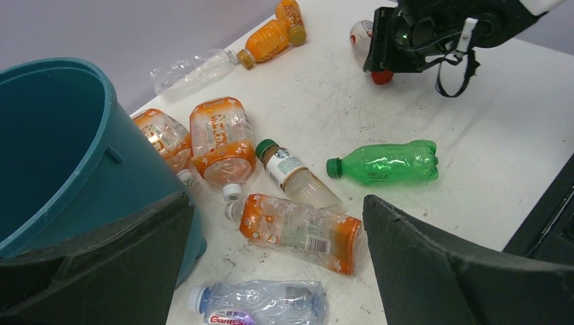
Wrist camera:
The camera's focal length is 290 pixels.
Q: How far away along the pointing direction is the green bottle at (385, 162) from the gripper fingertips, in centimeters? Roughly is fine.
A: around 19 centimeters
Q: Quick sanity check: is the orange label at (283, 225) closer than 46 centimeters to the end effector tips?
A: yes
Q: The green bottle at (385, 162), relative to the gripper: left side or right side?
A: right
